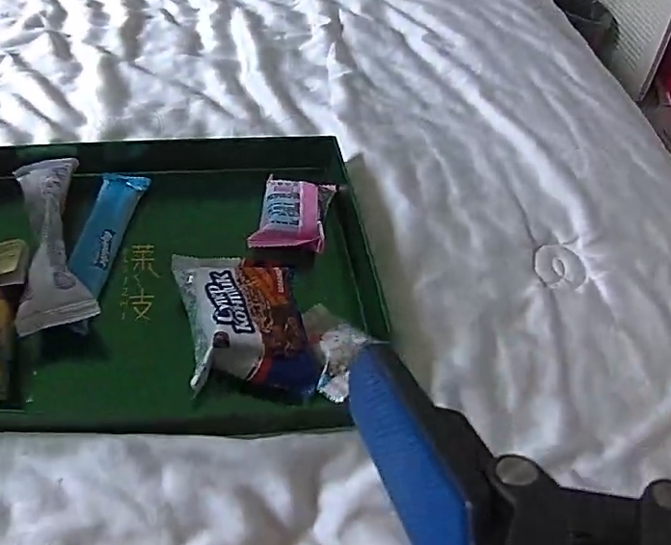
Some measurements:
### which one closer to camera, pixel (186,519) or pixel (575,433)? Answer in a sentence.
Depth-wise, of pixel (186,519) and pixel (575,433), the nearer is pixel (186,519).

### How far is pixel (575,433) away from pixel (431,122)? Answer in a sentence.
In the real scene, pixel (575,433) and pixel (431,122) are separated by 29.7 centimeters, point to point.

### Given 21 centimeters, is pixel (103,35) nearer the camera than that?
No.

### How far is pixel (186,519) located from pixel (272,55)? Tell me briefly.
Straight-line distance, pixel (186,519) to pixel (272,55): 42.6 centimeters.

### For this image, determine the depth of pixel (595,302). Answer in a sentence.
The scene depth at pixel (595,302) is 41.8 centimeters.

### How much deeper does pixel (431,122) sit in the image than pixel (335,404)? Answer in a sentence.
The depth gap between pixel (335,404) and the farther pixel (431,122) is 19.4 centimeters.

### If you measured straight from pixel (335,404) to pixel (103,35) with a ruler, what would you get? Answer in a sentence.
Going straight from pixel (335,404) to pixel (103,35) covers 43.1 centimeters.

